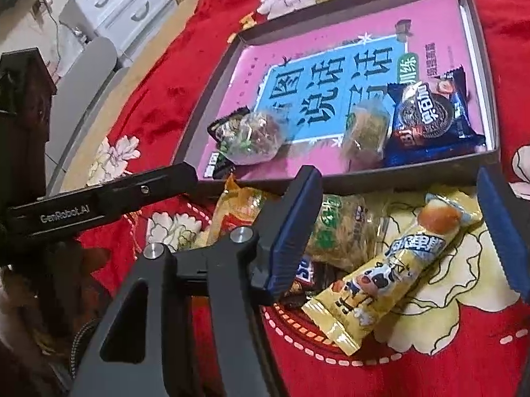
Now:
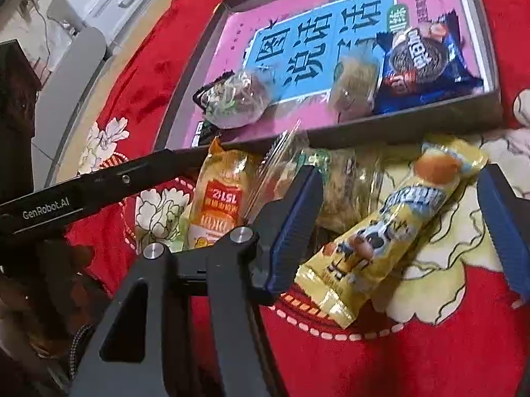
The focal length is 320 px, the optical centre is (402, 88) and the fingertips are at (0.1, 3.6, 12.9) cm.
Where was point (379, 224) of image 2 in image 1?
[384, 266]
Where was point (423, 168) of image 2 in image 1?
[426, 218]
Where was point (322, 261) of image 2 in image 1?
[331, 296]
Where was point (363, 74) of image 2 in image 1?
[374, 125]
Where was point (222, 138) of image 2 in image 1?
[237, 174]
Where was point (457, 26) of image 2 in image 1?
[464, 82]
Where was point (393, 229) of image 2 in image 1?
[397, 272]
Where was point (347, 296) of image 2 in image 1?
[352, 329]
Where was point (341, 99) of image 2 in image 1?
[352, 148]
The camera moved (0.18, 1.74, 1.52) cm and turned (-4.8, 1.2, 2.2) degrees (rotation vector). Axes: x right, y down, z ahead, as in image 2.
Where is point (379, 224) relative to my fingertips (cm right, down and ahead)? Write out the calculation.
Same point in image 1: (384, 266)
Lens distortion: too large to triangulate
Depth by eye ~ 14.4 cm
Right of the camera ~ -1.1 cm
Down from the camera ~ 6.5 cm
From the fingertips = (right, down, depth) - fingertips = (-1.1, 6.5, 14.4) - (0.1, 3.6, 12.9) = (-1.2, 2.9, 1.5) cm
Is that point where the fingertips would close? no
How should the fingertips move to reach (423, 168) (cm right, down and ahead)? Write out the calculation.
Same point in image 1: (426, 218)
Lens distortion: too large to triangulate
Depth by eye ~ 15.9 cm
Right of the camera = (x - centre x) * depth / focal length = (423 - 402) * 15.9 / 320 = 1.0 cm
Down from the camera = (y - centre y) * depth / focal length = (168 - 88) * 15.9 / 320 = 4.0 cm
From the fingertips = (right, down, depth) - fingertips = (1.0, 4.0, 15.9) - (0.1, 3.6, 12.9) = (0.9, 0.4, 3.0) cm
Is that point where the fingertips would close? no
